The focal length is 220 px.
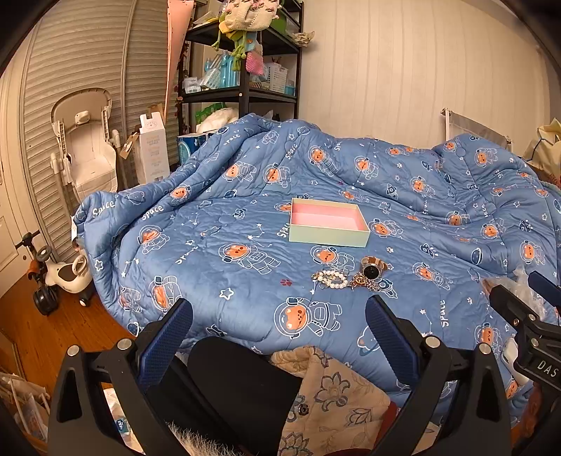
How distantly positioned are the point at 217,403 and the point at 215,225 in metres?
0.43

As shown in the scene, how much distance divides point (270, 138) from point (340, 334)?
669 mm

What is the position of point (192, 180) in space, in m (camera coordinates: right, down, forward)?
(-0.285, -0.182, 0.642)

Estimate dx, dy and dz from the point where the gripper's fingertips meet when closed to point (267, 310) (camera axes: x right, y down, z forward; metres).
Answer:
(-0.020, 0.086, 0.206)

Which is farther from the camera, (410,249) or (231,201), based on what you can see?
(231,201)

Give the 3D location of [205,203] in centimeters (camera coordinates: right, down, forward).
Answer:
(-23.8, -10.6, 66.0)

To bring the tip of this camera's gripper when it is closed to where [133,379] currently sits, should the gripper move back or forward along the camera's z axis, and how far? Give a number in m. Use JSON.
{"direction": "back", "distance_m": 0.085}

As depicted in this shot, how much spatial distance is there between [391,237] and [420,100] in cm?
130.8

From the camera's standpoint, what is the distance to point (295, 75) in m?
1.34

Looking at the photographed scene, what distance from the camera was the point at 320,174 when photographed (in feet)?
2.60

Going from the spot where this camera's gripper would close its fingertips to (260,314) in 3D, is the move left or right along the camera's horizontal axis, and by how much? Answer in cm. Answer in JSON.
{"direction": "left", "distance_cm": 3.2}

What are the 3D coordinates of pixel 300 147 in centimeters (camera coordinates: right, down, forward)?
(7.7, -33.4, 76.0)

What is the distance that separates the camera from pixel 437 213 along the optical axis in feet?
2.15

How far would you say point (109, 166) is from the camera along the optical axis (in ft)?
3.34

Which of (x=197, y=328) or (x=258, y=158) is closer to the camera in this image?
(x=197, y=328)

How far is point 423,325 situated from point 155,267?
54.2 centimetres

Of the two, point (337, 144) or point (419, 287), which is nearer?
point (419, 287)

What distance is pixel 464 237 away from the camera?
20.30 inches

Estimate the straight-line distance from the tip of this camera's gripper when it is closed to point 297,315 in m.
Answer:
0.22

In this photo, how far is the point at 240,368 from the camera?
29.0 cm

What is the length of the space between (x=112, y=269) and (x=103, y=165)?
1.07 m

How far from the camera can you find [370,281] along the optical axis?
407 millimetres

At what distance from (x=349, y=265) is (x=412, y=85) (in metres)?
1.52

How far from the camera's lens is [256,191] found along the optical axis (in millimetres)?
733

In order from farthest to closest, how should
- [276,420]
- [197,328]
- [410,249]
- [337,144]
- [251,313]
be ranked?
[337,144]
[410,249]
[197,328]
[251,313]
[276,420]

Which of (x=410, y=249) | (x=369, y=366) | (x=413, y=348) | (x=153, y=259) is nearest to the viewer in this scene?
(x=413, y=348)

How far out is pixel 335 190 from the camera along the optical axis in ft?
2.57
